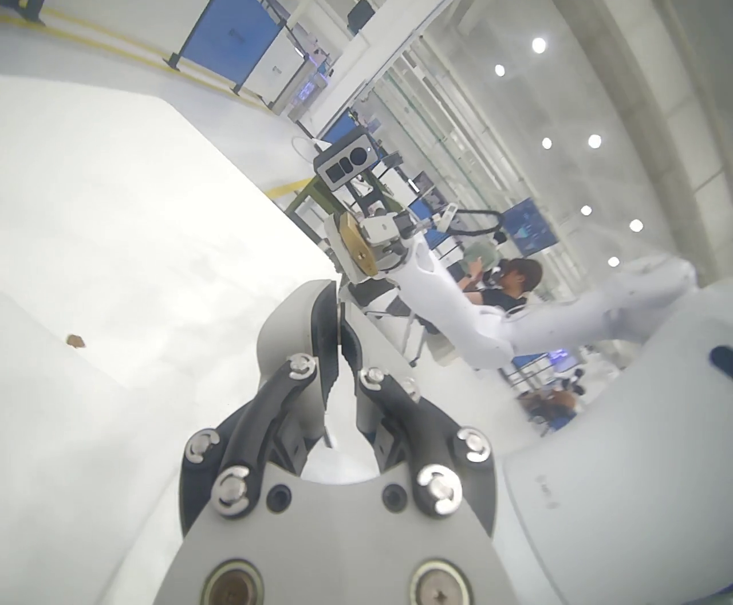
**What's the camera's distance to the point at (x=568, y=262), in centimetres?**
466.4 cm

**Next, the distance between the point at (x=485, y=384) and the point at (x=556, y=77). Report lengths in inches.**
165.8 in

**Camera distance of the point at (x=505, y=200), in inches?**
189.9 in

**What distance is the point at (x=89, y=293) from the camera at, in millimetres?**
242 mm

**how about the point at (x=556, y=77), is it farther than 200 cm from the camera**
Yep

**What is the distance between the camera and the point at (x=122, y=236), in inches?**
12.1 in

